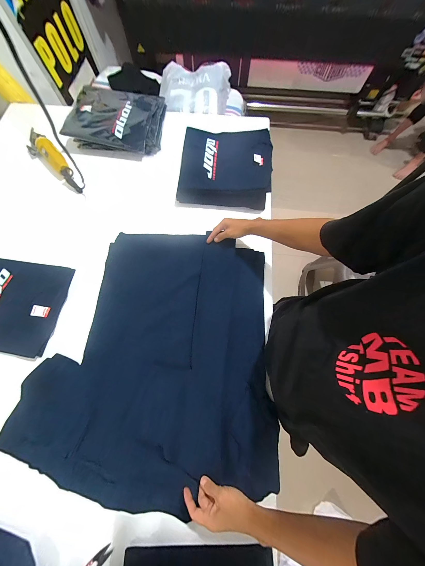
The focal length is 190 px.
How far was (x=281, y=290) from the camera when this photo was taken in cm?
182.6

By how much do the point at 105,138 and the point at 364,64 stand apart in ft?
6.493

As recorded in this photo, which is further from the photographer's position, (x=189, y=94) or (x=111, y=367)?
(x=189, y=94)

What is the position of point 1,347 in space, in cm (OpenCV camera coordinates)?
(-62.8, 19.1, 56.9)

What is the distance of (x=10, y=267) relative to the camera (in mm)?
639

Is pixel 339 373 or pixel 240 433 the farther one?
pixel 240 433

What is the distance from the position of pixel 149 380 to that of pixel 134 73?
59.40 inches

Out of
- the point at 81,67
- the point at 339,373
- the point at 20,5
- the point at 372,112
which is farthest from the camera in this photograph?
the point at 372,112

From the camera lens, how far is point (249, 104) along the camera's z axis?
1.790 metres

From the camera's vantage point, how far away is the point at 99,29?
62.97 inches

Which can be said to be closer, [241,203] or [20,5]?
[241,203]

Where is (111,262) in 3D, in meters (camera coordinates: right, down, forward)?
(-0.350, -0.070, 0.661)

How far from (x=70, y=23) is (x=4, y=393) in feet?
7.700

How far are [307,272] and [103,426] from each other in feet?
4.780

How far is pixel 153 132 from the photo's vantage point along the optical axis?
0.795m

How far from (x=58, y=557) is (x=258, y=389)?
600mm

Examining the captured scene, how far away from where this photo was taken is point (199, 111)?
34.32 inches

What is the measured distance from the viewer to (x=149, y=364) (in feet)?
1.893

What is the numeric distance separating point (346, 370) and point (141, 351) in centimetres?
53.5

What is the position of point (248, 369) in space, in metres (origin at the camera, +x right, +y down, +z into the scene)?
(0.106, 0.254, 0.564)

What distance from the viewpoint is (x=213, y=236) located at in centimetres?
63.6

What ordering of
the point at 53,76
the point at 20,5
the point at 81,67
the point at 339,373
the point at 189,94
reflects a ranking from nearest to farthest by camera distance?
the point at 339,373
the point at 189,94
the point at 20,5
the point at 53,76
the point at 81,67

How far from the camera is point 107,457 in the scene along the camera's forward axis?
1.558 feet
